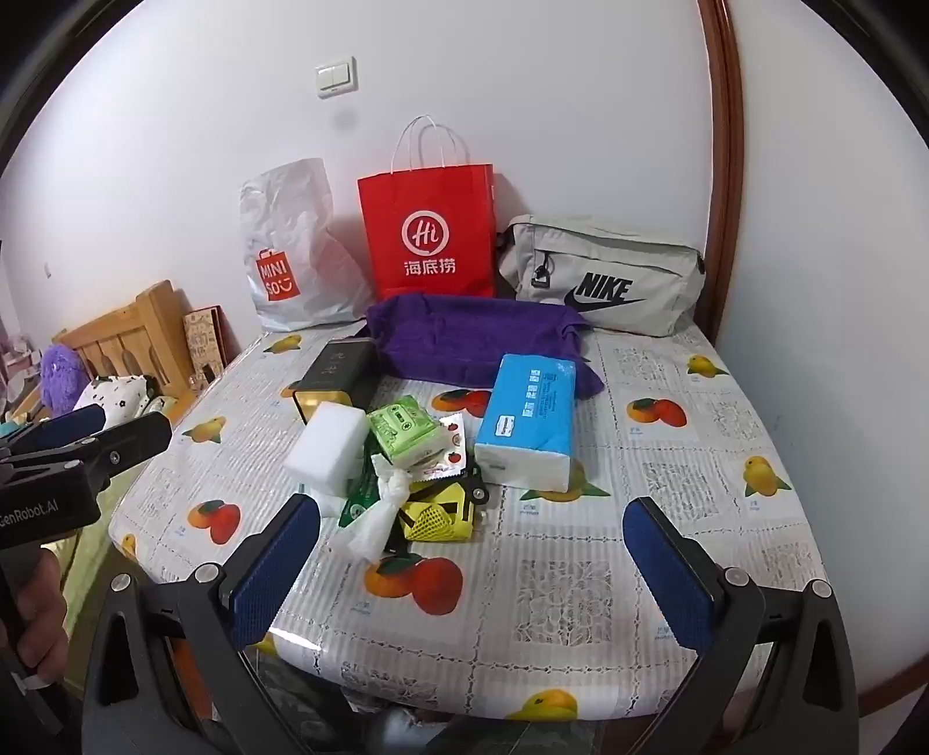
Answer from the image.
Prompt: To drop the grey Nike bag at 627,281 out of the shot soonest, which way should the camera pan, right or left?
Response: Left.

Prompt: If a gripper can open just wide enough to grasp the white Miniso bag at 305,281, can it open wide enough to grasp the blue tissue pack?
Response: Yes.

Prompt: If the grey Nike bag at 627,281 were pushed sideways toward the image's middle, would it go right or left?
Response: Left.

Prompt: In the sentence 'the white Miniso bag at 305,281 is ___ than the blue tissue pack', which word makes the sentence true, smaller or bigger?
Response: Bigger.

